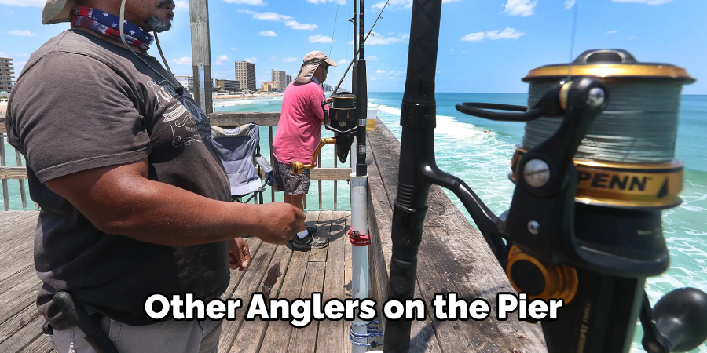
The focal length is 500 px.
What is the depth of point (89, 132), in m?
1.099
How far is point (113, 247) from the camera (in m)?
1.306
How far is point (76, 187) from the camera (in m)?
1.111
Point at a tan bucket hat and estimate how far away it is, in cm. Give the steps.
Position in the image: (312, 66)
Opposite edges: (294, 81), (325, 54)
Size in pixels = sqrt((325 - 294)**2 + (81 - 54)**2) = 41 px
True size ~ 29.9 cm
Distance from the camera = focal length * true size / size in pixels = 500 * 29.9 / 41 = 364.6 cm
